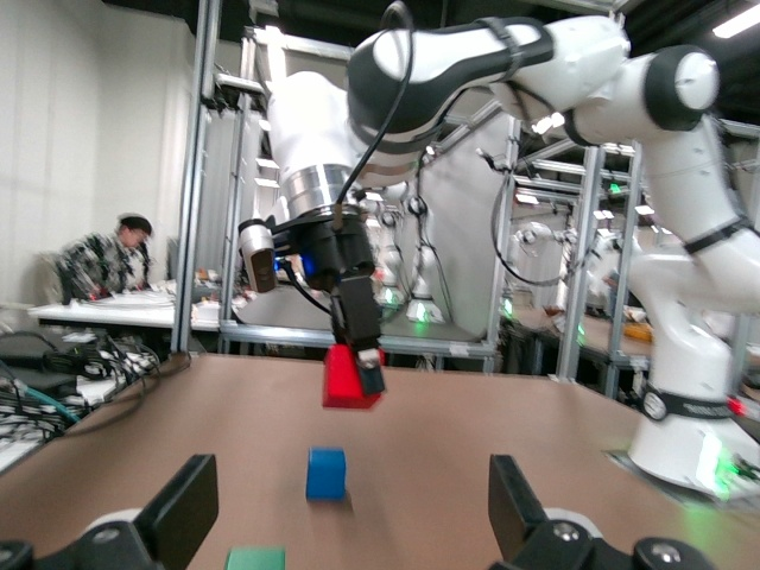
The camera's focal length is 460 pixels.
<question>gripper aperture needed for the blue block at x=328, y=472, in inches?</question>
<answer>About 2.0 inches</answer>
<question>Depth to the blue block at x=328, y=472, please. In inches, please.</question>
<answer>About 23.8 inches</answer>
